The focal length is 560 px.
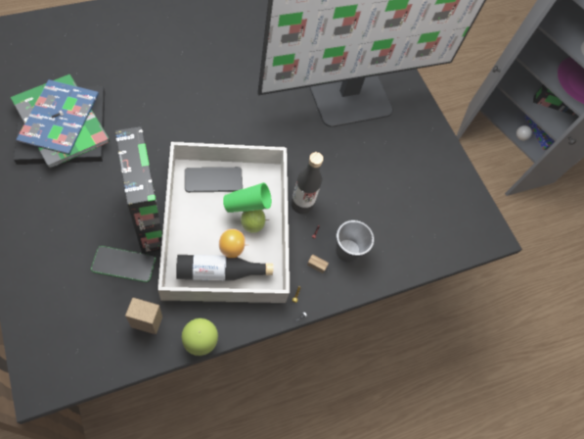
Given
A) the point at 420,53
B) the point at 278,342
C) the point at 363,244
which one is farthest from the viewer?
the point at 278,342

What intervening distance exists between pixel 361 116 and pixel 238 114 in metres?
0.359

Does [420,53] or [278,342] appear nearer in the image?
[420,53]

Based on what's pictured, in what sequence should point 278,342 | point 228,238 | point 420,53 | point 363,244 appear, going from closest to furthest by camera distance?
point 228,238 → point 363,244 → point 420,53 → point 278,342

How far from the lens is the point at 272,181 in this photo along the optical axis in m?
1.509

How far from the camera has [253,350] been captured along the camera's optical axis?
6.773 ft

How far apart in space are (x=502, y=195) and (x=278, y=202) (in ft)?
4.618

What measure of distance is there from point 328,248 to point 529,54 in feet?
4.995

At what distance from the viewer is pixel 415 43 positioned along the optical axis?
1514 mm

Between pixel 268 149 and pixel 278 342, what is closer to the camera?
pixel 268 149

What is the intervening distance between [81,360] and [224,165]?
607 millimetres

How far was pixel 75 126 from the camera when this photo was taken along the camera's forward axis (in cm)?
144.8

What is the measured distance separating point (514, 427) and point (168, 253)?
1469mm

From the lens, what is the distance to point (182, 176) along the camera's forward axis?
4.858 ft

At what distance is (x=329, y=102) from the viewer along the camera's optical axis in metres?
1.642

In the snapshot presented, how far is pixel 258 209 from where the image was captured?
135.7cm

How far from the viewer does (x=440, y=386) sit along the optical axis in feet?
6.878

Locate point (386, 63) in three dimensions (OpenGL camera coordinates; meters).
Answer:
(0.263, 0.433, -1.555)

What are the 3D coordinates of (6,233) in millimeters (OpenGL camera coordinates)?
(-701, -35, -1354)

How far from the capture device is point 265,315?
1.349m

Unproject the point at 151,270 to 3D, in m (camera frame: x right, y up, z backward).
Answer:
(-0.343, -0.125, -1.351)

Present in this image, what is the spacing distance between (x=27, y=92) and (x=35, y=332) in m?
0.653

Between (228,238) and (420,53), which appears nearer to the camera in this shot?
(228,238)
